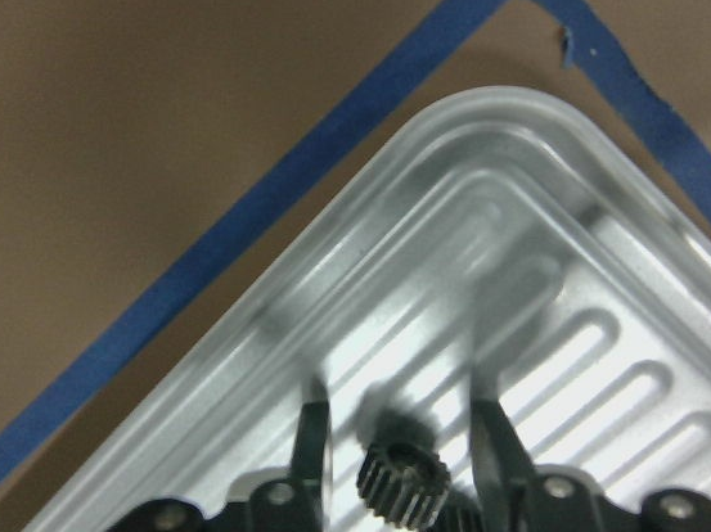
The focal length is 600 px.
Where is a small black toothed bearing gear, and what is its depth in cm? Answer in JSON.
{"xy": [403, 481], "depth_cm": 13.9}
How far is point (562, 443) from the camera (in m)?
0.154
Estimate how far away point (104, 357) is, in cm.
15.6
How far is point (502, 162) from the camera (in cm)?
13.6
